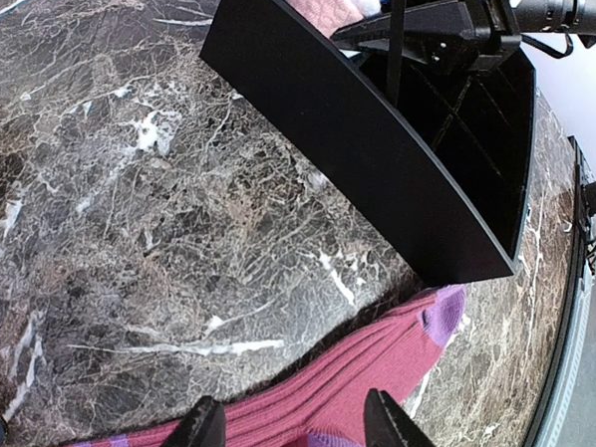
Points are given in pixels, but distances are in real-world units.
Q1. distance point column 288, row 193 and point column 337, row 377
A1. approx. 11.6 cm

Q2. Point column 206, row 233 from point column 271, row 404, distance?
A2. approx. 10.0 cm

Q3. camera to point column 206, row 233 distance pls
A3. approx. 18.2 cm

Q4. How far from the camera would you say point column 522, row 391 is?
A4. approx. 29.3 cm

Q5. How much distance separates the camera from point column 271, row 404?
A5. approx. 16.6 cm

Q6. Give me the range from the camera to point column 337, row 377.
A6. approx. 18.8 cm

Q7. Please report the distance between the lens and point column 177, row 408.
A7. approx. 15.0 cm

